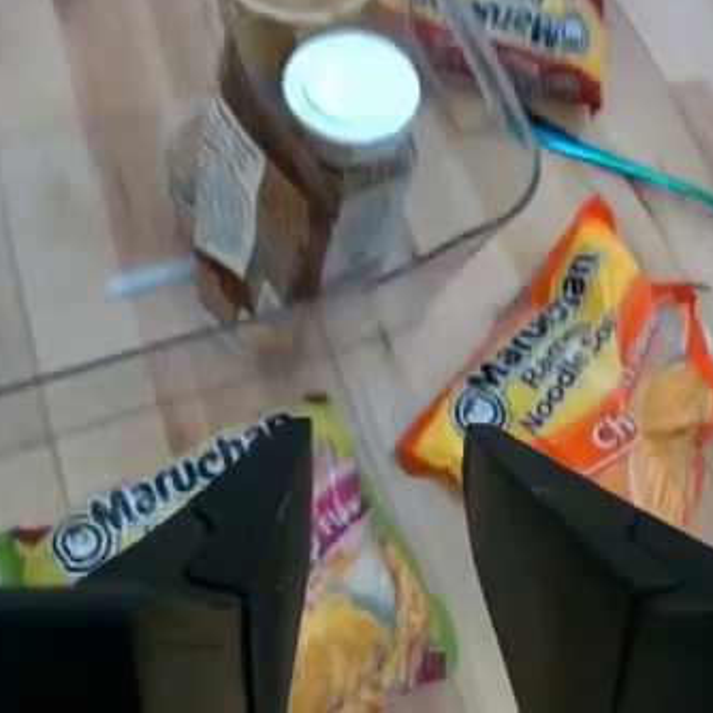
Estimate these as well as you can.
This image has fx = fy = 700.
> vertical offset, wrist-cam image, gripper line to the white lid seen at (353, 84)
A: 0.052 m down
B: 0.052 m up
B: 0.052 m up
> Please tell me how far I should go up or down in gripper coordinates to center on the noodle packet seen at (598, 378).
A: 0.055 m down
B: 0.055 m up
A: 0.055 m down
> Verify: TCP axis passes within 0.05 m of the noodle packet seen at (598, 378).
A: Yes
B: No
B: No
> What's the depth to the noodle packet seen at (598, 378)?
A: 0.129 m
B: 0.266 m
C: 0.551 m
B: 0.266 m
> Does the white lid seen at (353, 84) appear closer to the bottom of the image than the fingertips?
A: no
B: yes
A: no
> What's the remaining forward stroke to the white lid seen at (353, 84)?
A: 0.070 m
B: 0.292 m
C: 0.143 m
C: 0.143 m
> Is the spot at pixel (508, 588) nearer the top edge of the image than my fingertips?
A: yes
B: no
B: no
